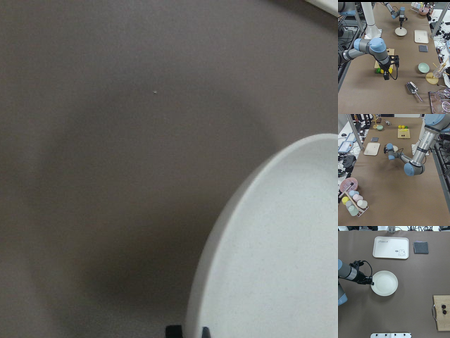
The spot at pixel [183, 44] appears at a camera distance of 22.0 centimetres.
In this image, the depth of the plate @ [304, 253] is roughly 22.0 centimetres.
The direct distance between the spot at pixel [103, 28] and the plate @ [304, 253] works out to 19.2 centimetres.
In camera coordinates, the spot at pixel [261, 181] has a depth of 19.1 centimetres.
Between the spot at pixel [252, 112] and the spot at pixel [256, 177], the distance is 8.4 centimetres.
